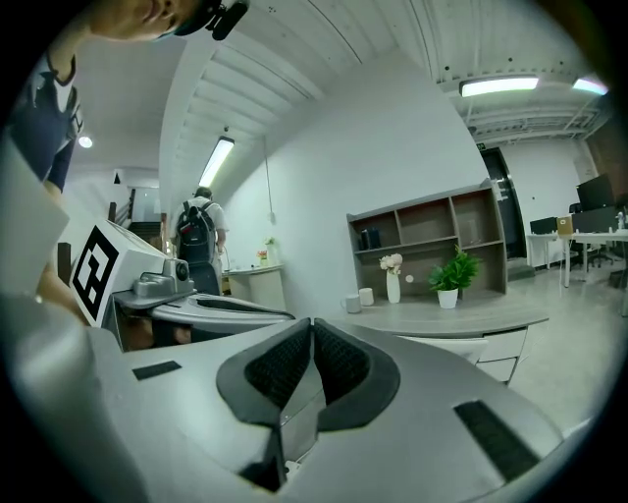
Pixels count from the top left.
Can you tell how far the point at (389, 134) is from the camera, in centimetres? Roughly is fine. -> 84
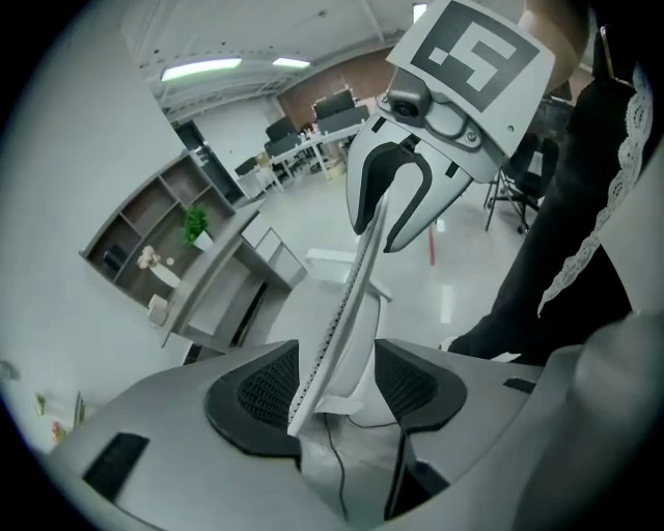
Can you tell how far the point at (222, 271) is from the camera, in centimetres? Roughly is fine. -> 106
